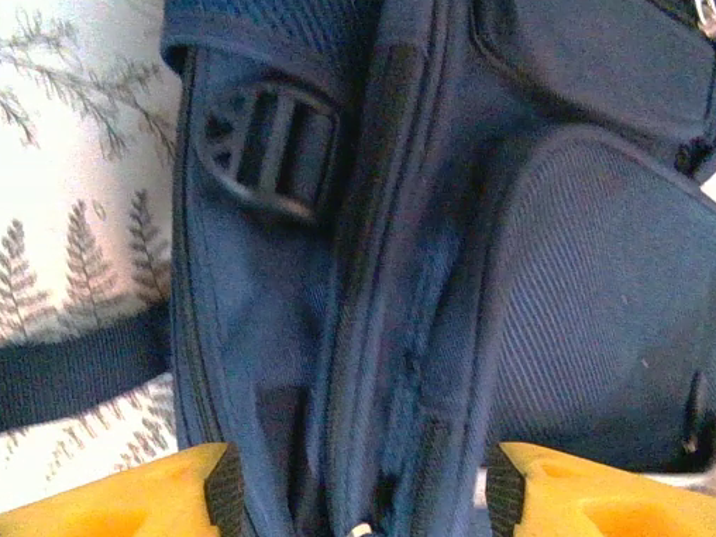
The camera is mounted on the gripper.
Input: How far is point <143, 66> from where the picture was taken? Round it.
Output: Point <143, 66> sits about 0.17 metres away.
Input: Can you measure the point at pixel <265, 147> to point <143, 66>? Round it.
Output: About 0.07 metres.
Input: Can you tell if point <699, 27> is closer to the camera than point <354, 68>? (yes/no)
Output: no
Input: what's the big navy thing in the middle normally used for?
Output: carrying things around
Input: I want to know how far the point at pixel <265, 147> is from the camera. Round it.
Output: Roughly 0.13 metres.
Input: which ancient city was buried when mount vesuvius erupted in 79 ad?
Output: pompeii
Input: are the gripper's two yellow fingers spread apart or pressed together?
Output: spread apart
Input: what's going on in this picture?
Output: a gripper with two yellow fingers is held over a navy blue bag with straps and zips, lying on white fabric with a plant print.
